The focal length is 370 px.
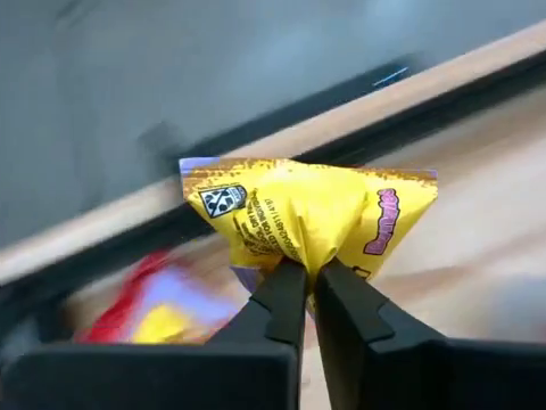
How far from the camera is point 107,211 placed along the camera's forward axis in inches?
9.07

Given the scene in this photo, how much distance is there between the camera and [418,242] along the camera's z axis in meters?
0.230

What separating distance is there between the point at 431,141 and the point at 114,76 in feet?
0.837

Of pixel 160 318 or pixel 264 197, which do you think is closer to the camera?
pixel 264 197

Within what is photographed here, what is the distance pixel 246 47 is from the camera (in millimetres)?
300

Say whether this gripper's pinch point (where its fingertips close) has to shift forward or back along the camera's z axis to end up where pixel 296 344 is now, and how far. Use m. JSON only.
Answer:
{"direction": "back", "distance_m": 0.050}

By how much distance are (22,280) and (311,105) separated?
0.225 meters

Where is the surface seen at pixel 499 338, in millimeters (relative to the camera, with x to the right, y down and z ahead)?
(136, 80, 217)

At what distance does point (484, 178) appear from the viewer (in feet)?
0.766

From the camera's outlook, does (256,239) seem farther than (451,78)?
No

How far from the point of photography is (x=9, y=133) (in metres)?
0.308

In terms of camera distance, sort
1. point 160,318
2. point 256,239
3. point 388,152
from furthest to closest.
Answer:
point 388,152, point 160,318, point 256,239

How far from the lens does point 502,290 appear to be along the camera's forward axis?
0.222 m

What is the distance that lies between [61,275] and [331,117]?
192 mm

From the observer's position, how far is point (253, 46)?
0.983 ft

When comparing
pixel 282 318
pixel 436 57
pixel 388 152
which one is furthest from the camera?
pixel 436 57

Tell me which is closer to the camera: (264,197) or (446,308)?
(264,197)

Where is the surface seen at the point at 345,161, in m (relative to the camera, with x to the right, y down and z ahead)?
(0.046, -0.028, 0.237)

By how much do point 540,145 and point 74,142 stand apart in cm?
34.0

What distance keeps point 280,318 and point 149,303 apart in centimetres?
17.5

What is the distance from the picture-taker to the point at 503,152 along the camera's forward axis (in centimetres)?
23.5

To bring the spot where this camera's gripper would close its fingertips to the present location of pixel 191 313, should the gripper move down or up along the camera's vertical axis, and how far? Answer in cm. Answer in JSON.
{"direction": "down", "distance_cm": 4.5}

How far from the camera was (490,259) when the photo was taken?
0.739 feet

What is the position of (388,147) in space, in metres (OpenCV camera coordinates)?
(0.075, -0.037, 0.239)

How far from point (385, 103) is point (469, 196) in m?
0.080

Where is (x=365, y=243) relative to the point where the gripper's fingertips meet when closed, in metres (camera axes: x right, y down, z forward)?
(0.013, -0.010, -0.013)

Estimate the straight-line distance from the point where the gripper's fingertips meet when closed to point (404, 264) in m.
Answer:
0.140
